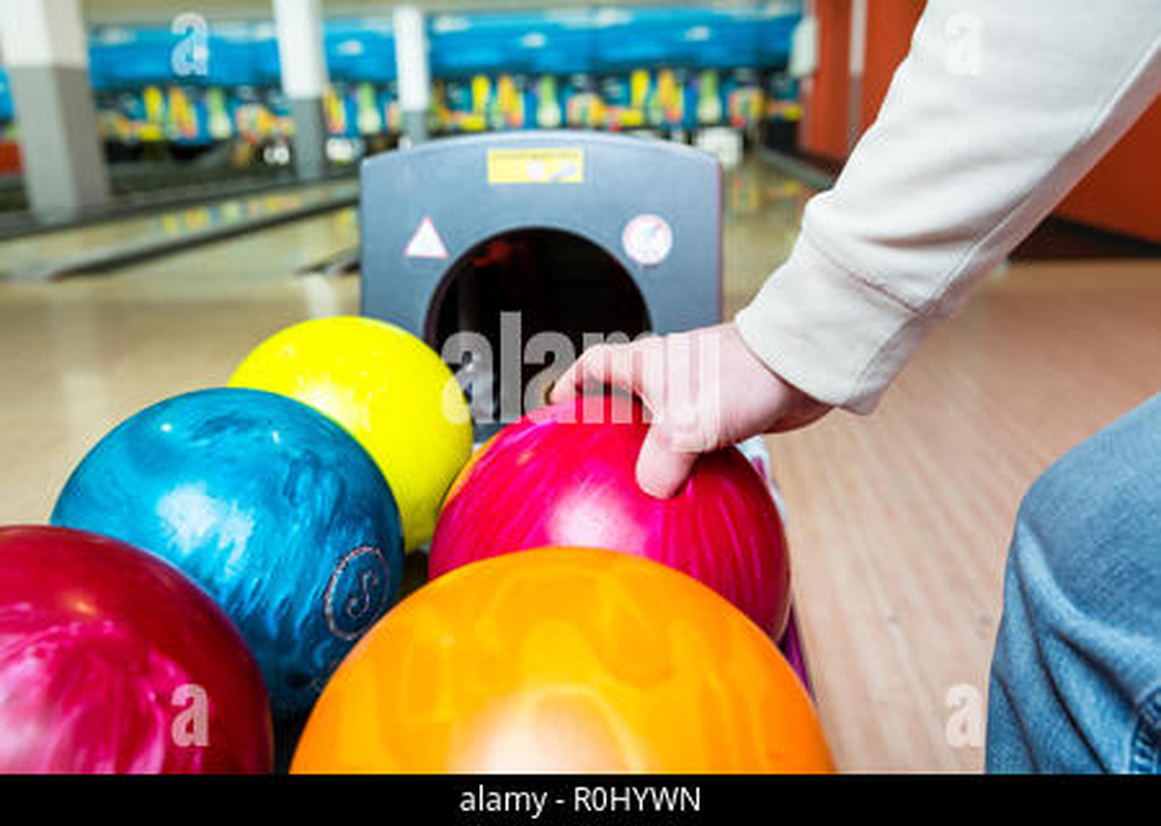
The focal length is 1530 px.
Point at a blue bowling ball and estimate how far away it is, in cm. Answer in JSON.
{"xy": [254, 522], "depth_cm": 93.3}
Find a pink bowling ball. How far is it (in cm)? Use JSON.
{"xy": [612, 509], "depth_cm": 89.0}
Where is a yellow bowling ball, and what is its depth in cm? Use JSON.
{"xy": [375, 403], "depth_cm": 114.0}
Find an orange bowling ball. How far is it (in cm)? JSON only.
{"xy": [566, 677], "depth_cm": 68.0}
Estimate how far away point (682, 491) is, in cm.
89.3
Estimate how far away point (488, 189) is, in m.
1.355
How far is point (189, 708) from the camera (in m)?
0.749
